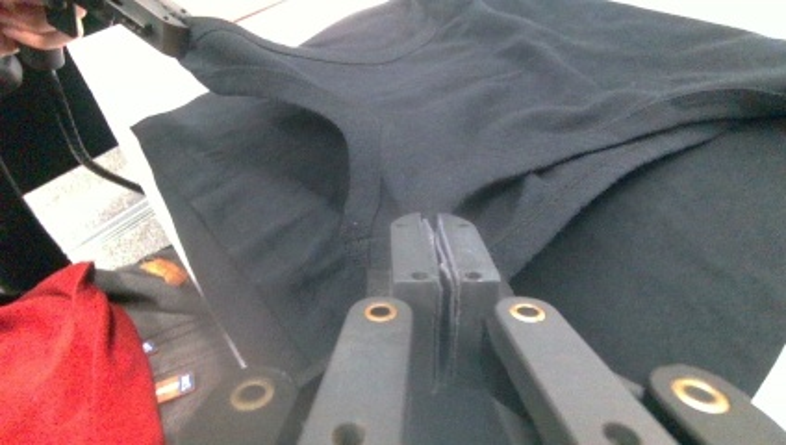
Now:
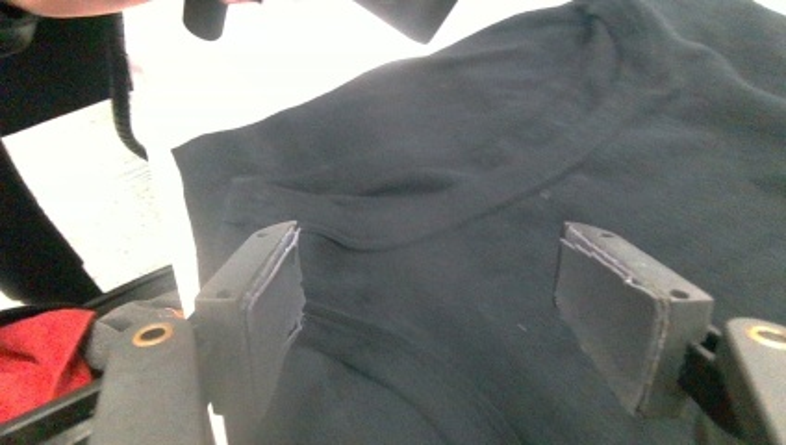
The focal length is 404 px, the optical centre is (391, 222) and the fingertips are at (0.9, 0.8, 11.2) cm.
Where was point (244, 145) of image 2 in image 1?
[180, 123]
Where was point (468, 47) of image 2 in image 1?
[332, 32]
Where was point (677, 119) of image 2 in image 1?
[455, 37]
